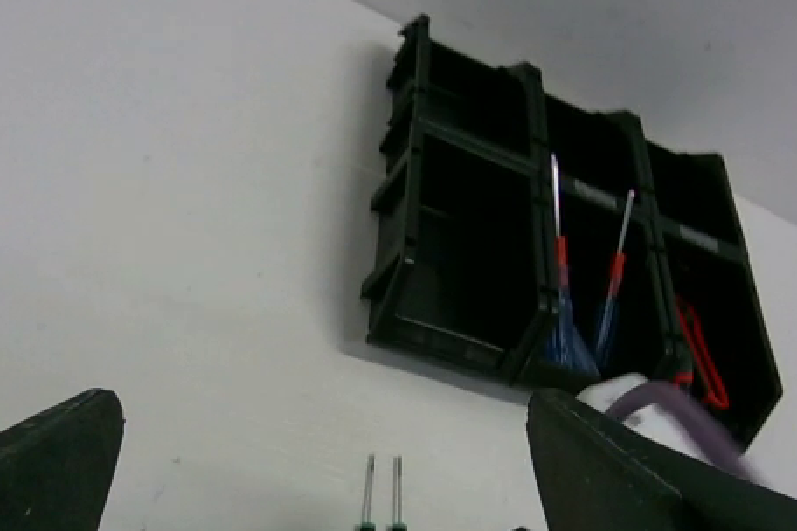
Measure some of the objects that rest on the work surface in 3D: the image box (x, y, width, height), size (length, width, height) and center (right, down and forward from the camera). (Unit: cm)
1. black plastic storage bin: [362, 129, 190, 250], [17.4, 12.4, 7.6], [3.7, -0.7, 53.8] cm

